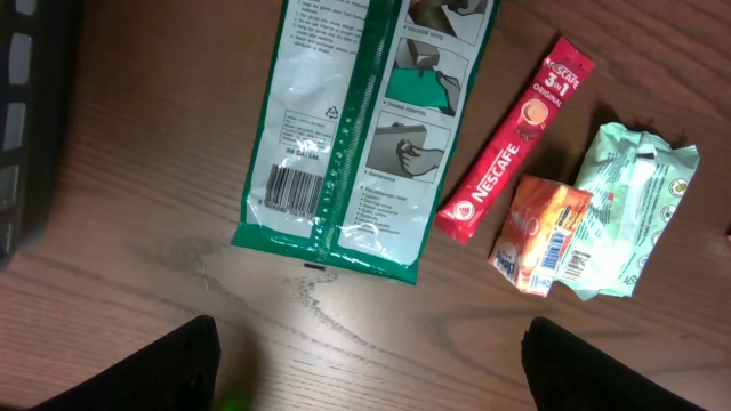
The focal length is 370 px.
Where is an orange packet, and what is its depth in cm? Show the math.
Position in the image: (549, 204)
Opposite edges: (517, 286), (558, 183)
Apparent size = √((558 − 517)² + (286 − 183)²) = 111 px
Actual size ≈ 7.1 cm
Depth = focal length × actual size ÷ apparent size = 370 × 7.1 ÷ 111 = 23.7 cm
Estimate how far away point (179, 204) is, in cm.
26.8
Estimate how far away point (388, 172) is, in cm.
25.2
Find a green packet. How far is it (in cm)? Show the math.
Position in the image: (635, 175)
Opposite edges: (578, 294), (654, 135)
Apparent size = √((654 − 578)² + (294 − 135)²) = 176 px
Actual size ≈ 12.9 cm
Depth = focal length × actual size ÷ apparent size = 370 × 12.9 ÷ 176 = 27.1 cm
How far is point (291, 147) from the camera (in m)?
0.251
